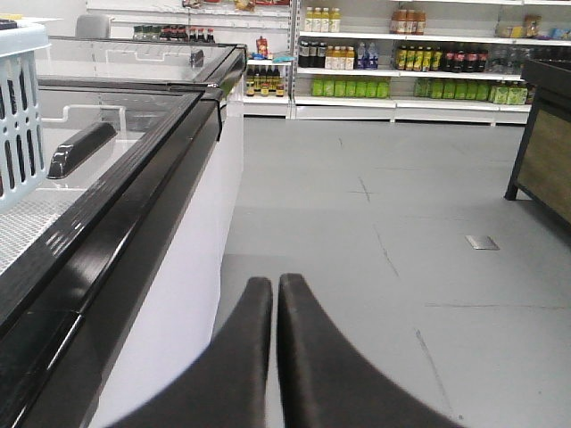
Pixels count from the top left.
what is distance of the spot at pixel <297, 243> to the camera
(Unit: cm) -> about 200.2 cm
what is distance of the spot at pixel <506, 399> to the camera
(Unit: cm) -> about 125.6 cm
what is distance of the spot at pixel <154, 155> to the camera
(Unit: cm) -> about 55.8 cm
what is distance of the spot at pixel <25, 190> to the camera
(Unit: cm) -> about 44.7 cm
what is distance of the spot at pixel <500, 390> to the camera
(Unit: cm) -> about 128.2 cm
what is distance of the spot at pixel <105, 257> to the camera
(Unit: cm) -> about 34.7 cm
